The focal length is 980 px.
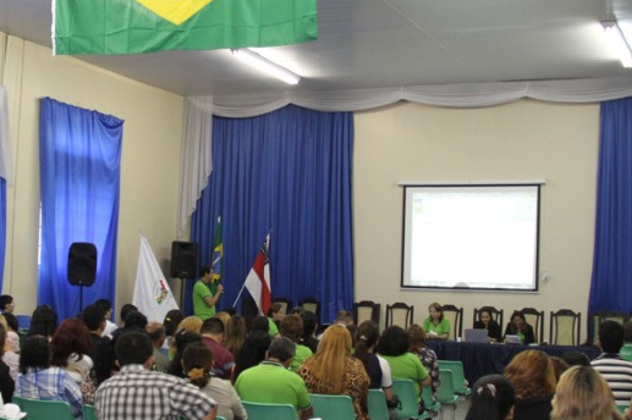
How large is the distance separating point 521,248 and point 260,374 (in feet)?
29.3

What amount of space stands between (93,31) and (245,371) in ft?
7.52

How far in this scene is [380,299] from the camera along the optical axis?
15042 millimetres

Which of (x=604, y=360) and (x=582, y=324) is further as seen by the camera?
(x=582, y=324)

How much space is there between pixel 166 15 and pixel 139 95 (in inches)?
374

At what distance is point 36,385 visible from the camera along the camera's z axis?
5388mm

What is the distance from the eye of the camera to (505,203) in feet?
47.5

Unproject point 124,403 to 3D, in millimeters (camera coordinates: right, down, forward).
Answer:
(-923, 934, 4634)

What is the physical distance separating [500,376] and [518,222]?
10.6 meters

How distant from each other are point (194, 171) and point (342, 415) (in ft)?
32.7

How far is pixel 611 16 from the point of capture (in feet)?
35.4

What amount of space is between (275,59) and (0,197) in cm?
408

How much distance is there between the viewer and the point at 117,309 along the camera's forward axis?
14.4 m

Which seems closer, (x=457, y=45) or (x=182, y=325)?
(x=182, y=325)

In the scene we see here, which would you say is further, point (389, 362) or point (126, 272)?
point (126, 272)

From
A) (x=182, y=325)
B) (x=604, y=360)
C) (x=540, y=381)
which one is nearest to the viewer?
(x=540, y=381)

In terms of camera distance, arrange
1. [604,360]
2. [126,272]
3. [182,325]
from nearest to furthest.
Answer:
[604,360] → [182,325] → [126,272]

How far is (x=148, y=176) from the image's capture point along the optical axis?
49.7 ft

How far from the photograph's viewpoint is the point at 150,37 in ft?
18.6

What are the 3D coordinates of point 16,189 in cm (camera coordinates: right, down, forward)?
(-379, -26, 1214)

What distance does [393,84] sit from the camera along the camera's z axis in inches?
588

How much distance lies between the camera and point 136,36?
18.7 feet

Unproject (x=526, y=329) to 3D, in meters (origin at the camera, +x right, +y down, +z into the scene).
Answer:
(2.66, 1.52, 12.78)
